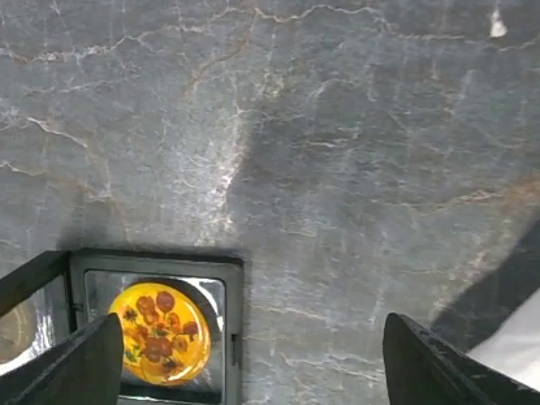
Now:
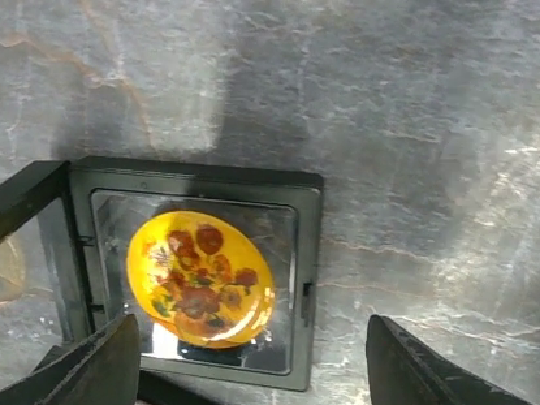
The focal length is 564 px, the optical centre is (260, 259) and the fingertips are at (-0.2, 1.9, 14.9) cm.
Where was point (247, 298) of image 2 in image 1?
[192, 344]
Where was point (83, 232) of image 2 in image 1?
[77, 301]
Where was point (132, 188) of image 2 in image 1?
[113, 268]
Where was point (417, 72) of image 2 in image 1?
[297, 192]
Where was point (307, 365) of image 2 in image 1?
[238, 401]
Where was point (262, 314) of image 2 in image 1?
[202, 357]
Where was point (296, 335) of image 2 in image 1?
[229, 375]
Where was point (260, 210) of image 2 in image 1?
[201, 282]
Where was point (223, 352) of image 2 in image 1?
[175, 390]
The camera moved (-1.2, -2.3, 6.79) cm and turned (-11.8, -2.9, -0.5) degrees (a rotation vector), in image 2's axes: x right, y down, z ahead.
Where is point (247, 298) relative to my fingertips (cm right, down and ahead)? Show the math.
Match in image 1: (192, 344)
Lens distortion: small
With the camera's turn undone = (192, 344) rotated by (11.8, 2.9, 0.5) degrees = (221, 227)
Parallax in y = 227 - 298 = -71 px
Pixels from centre = 227 - 259 = -32 px
Depth = (focal length * move down - pixels from centre * move ahead) / parallax = (564 * (-2.3) - (-32) * 6.79) / (-71) = (-1297.2 - (-217.28)) / (-71) = -1079.92 / (-71) = 15.2 cm
Right of the camera = (x - centre x) * depth / focal length = (247 - 260) * 15.2 / 564 = -0.4 cm
Down from the camera = (y - centre y) * depth / focal length = (298 - 259) * 15.2 / 564 = 1.1 cm
From the fingertips = (right, down, depth) - fingertips = (-0.4, 1.1, 15.2) - (-0.2, 1.9, 14.9) = (-0.2, -0.8, 0.3) cm
Between the fingers? maybe
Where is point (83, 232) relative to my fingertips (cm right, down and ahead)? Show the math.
Match in image 1: (77, 301)
Lens distortion: small
With the camera's turn undone = (77, 301) rotated by (11.8, 2.9, 0.5) degrees = (107, 183)
Parallax in y = 183 - 232 = -49 px
Pixels from centre = 183 - 259 = -76 px
Depth = (focal length * move down - pixels from centre * move ahead) / parallax = (564 * (-2.3) - (-76) * 6.79) / (-49) = (-1297.2 - (-516.04)) / (-49) = -781.16 / (-49) = 15.9 cm
Right of the camera = (x - centre x) * depth / focal length = (83 - 260) * 15.9 / 564 = -5.0 cm
Down from the camera = (y - centre y) * depth / focal length = (232 - 259) * 15.9 / 564 = -0.8 cm
From the fingertips = (right, down, depth) - fingertips = (-5.0, -0.8, 15.9) - (-0.2, 1.9, 14.9) = (-4.8, -2.7, 1.0) cm
Between the fingers? no
